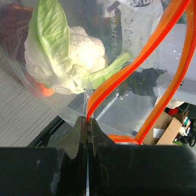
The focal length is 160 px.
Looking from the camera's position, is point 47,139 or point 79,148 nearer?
point 79,148

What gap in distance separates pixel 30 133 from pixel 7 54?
0.20 meters

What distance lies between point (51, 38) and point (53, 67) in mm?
33

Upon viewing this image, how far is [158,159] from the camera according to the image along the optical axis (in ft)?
0.11

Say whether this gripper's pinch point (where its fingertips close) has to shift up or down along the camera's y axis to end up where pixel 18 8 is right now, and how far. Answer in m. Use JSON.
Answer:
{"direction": "up", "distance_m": 0.158}

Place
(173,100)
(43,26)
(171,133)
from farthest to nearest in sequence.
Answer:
(171,133), (173,100), (43,26)

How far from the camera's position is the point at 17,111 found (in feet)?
1.06

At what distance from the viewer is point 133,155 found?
0.109ft

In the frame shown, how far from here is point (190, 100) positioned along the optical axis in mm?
434

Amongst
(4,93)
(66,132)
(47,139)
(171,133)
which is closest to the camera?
(4,93)

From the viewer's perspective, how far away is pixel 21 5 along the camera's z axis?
9.51 inches

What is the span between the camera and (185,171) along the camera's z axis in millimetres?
32

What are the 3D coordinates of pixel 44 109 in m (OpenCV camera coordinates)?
(-0.128, 0.029, 0.378)

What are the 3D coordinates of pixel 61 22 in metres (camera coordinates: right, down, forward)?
(-0.041, -0.085, 0.178)

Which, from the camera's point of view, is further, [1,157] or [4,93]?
[4,93]

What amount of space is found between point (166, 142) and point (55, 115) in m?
1.15

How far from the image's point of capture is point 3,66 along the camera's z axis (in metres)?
0.27

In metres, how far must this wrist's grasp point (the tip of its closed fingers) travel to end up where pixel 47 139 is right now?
0.32

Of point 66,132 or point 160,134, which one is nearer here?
point 66,132

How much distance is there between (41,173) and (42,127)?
389 mm

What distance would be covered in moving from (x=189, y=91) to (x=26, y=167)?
46.6 centimetres

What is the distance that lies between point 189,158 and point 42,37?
18.4cm

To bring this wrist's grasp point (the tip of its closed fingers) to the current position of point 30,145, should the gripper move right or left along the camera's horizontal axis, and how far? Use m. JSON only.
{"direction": "left", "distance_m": 0.159}

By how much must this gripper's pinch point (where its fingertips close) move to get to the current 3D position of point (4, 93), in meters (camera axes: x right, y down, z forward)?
(-0.164, -0.029, 0.141)

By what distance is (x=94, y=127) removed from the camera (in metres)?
0.11

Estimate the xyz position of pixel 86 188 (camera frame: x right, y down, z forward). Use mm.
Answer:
(-6, 47, 81)

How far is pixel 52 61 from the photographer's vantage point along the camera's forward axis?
18.5 cm
